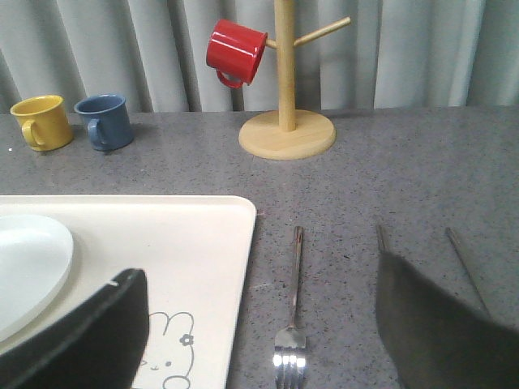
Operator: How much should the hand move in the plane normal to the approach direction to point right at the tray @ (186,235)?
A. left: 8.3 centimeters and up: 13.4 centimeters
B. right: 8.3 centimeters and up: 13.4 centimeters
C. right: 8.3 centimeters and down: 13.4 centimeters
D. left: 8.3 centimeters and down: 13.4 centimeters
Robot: D
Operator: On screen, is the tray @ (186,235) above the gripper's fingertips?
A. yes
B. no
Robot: A
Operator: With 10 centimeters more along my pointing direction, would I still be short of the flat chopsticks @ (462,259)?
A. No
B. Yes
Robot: B
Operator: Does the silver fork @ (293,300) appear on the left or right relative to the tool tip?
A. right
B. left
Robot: A
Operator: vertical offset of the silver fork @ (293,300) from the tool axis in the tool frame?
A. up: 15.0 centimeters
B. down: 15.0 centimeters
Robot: B
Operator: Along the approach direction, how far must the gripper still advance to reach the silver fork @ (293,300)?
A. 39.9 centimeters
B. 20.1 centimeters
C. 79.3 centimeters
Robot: B
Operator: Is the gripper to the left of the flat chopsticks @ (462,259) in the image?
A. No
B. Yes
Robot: B
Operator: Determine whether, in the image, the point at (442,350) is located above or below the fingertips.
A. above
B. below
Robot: B
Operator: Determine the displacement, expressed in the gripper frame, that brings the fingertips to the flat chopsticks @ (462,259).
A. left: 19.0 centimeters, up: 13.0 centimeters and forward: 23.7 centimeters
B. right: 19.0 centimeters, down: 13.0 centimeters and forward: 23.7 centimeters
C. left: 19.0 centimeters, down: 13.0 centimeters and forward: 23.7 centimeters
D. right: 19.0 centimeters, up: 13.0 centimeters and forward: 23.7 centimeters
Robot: B
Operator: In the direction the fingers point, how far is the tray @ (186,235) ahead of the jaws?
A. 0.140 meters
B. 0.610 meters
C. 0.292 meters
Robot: C
